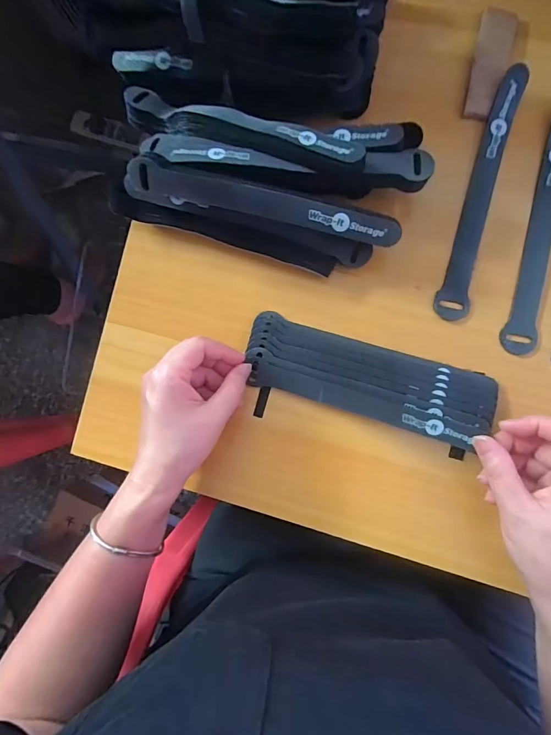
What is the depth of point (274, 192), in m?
0.278
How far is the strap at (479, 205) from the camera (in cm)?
31.6
